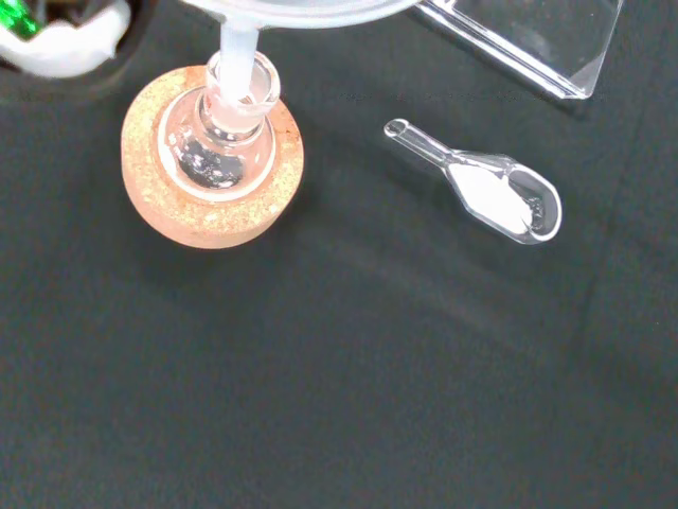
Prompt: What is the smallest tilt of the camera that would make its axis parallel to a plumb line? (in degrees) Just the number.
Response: 22

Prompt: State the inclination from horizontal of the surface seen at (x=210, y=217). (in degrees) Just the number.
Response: 8

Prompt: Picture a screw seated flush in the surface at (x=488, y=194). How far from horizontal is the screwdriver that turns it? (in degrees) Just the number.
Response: 61

